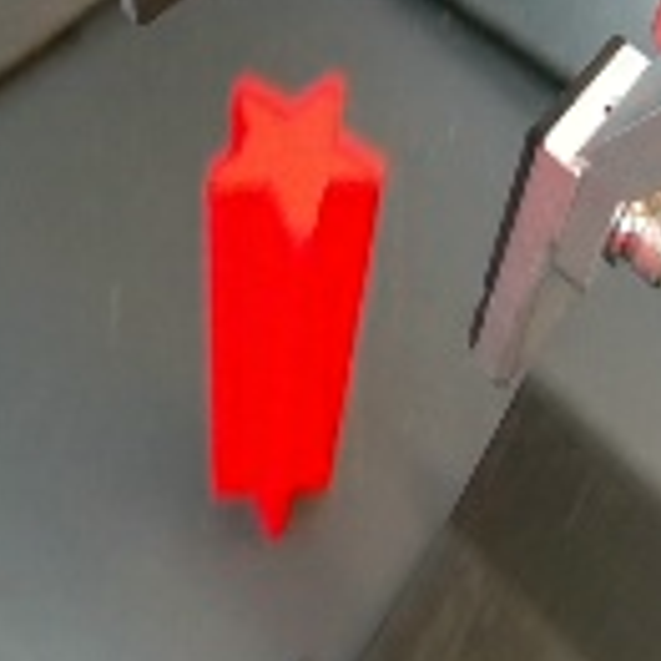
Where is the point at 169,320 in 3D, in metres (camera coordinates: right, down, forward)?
(-0.053, -0.003, 0.258)

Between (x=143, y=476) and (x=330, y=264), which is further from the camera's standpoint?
(x=143, y=476)

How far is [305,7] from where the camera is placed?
33.5cm

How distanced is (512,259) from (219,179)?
2.28 inches

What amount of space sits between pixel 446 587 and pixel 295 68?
170 mm

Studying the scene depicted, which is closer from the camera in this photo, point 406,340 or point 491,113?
point 406,340

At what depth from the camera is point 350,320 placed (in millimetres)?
183

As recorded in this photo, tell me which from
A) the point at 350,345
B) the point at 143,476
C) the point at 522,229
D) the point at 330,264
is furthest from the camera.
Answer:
the point at 143,476

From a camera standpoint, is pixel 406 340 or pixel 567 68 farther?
pixel 567 68

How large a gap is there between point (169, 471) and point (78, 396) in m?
0.04

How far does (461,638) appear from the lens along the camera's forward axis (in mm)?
215

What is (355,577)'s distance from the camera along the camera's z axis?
0.23m

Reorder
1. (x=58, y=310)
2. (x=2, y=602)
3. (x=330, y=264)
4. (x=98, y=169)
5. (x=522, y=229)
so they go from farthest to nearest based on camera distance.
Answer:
1. (x=98, y=169)
2. (x=58, y=310)
3. (x=2, y=602)
4. (x=330, y=264)
5. (x=522, y=229)

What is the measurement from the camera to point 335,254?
166 mm

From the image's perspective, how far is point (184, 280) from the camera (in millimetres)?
265

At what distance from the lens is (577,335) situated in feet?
0.90

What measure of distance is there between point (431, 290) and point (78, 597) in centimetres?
13.7

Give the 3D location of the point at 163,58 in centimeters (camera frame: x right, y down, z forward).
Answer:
(-6.7, -8.3, 31.2)

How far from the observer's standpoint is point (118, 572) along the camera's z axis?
219mm

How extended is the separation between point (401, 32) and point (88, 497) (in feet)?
0.64

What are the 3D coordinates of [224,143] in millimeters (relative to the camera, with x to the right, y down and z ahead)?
(-40, -53, 296)

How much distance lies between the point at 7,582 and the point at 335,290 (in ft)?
0.38

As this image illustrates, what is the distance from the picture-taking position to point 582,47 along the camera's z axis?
31.5 cm
